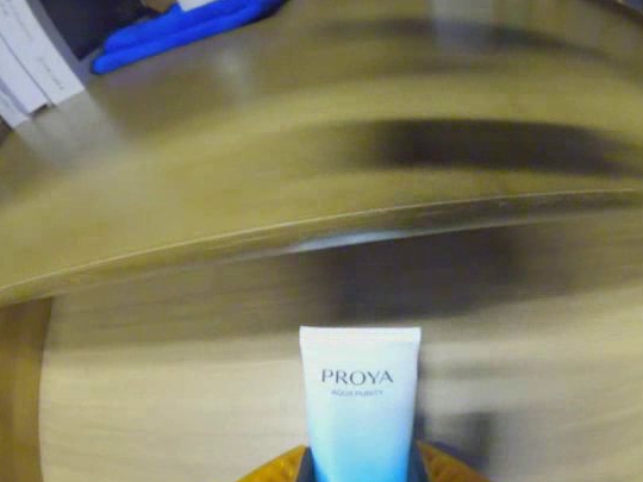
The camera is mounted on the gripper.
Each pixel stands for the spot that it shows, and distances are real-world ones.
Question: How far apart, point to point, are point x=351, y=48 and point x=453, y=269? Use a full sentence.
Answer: Going straight from point x=351, y=48 to point x=453, y=269 covers 137 mm.

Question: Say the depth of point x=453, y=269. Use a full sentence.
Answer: Looking through the camera, point x=453, y=269 is about 195 mm away.

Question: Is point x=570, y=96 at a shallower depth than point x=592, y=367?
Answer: yes

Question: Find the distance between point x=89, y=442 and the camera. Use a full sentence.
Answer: The distance between the lens and point x=89, y=442 is 179 mm.

